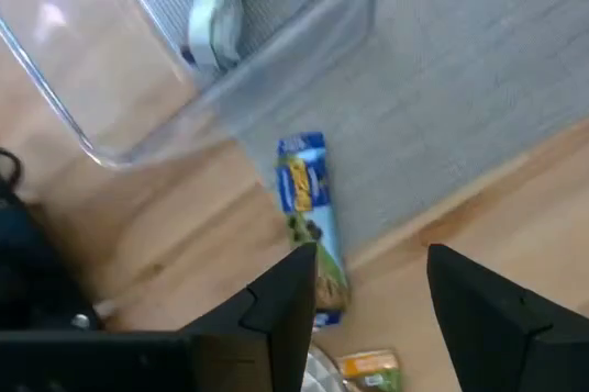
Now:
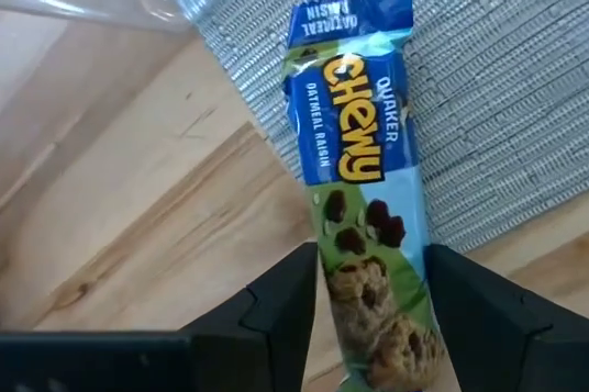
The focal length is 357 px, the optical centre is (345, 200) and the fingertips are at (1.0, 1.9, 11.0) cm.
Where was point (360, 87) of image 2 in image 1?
[302, 172]
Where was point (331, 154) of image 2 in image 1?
[291, 199]
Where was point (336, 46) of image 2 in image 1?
[295, 155]
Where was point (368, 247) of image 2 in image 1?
[306, 240]
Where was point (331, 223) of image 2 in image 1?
[292, 229]
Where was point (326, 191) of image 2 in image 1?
[289, 216]
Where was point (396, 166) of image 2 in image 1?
[318, 204]
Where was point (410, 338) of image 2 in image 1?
[327, 284]
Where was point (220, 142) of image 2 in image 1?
[242, 191]
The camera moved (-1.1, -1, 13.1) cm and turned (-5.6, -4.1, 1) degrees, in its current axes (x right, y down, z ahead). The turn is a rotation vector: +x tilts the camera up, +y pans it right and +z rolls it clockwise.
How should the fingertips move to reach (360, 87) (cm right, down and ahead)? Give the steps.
Match in image 1: (302, 172)
Lens distortion: small
With the camera's turn undone = (302, 172) rotated by (5.6, 4.1, -1) degrees = (327, 137)
Parallax in y = 137 - 87 = 50 px
Pixels from centre = 137 - 200 = -63 px
Depth = (focal length * move down - pixels from centre * move ahead) / parallax = (357 * (-1) - (-63) * 13.1) / 50 = (-357 - (-825.3)) / 50 = 468.3 / 50 = 9.4 cm
Right of the camera = (x - centre x) * depth / focal length = (360 - 345) * 9.4 / 357 = 0.4 cm
Down from the camera = (y - centre y) * depth / focal length = (87 - 200) * 9.4 / 357 = -3.0 cm
From the fingertips = (right, down, depth) - fingertips = (0.4, -3.0, 9.4) - (1.0, 1.9, 11.0) = (-0.6, -4.9, -1.6) cm
If I closed now, would that point be between the fingertips? no
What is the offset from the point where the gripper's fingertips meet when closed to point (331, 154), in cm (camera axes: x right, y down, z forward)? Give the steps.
Match in image 1: (291, 199)
Lens distortion: small, but the point shifts too little to triangulate reliably
Estimated depth ~ 9.6 cm
Right of the camera = (x - centre x) * depth / focal length = (331 - 345) * 9.6 / 357 = -0.4 cm
Down from the camera = (y - centre y) * depth / focal length = (154 - 200) * 9.6 / 357 = -1.2 cm
From the fingertips = (right, down, depth) - fingertips = (-0.4, -1.2, 9.6) - (1.0, 1.9, 11.0) = (-1.4, -3.1, -1.4) cm
If I closed now, would that point be between the fingertips? no
